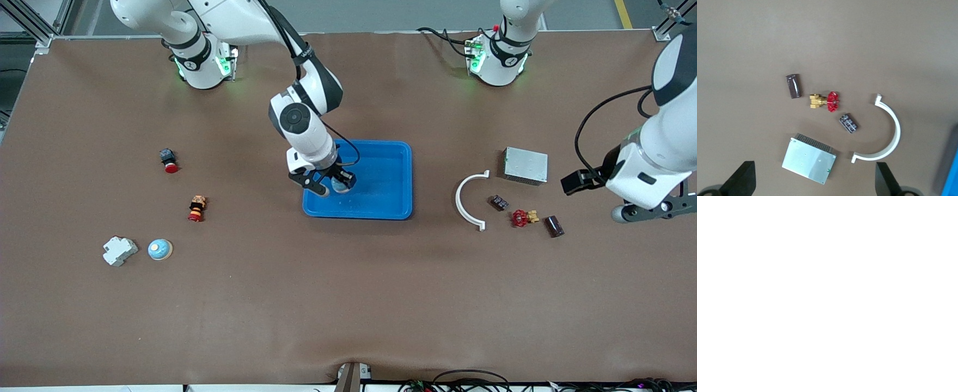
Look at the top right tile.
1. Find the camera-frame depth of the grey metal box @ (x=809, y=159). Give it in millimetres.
555 millimetres from the camera.
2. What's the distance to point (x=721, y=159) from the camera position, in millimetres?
Somewhere near 644 millimetres.
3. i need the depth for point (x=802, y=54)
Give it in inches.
Approximately 21 inches.
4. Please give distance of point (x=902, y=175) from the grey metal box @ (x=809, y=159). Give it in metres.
I get 0.26 metres.
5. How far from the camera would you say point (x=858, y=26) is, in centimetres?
Maybe 50 centimetres.
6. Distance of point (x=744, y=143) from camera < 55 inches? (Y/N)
Y
